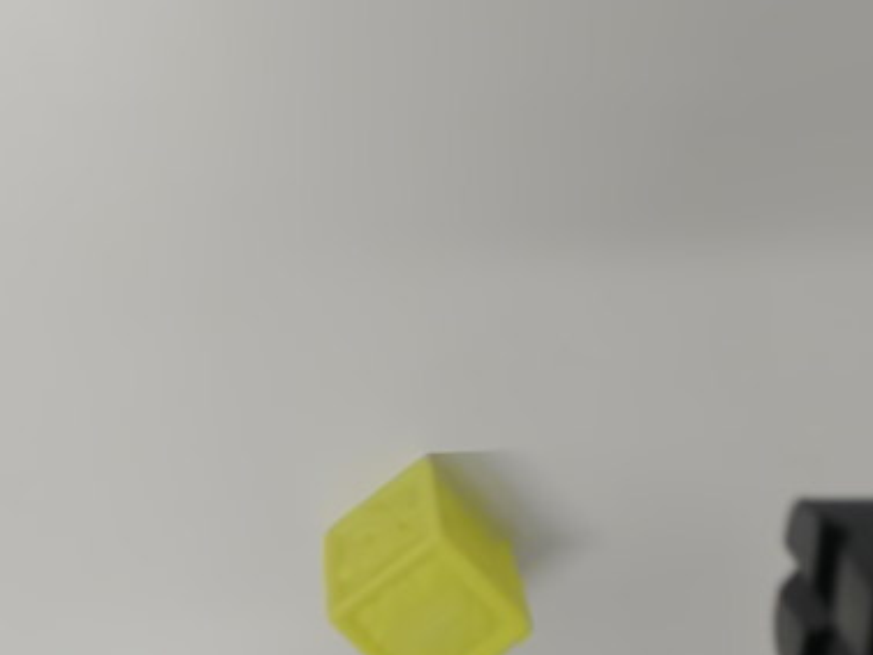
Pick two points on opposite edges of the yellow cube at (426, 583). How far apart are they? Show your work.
Physical size: about 7.2 cm
Edge pixels: (353, 640), (496, 530)
Size in the image = sqrt((496 - 353)^2 + (640 - 530)^2) = 180 px
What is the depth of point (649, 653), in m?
0.496
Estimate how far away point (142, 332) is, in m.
0.445
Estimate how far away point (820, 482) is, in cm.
47.1
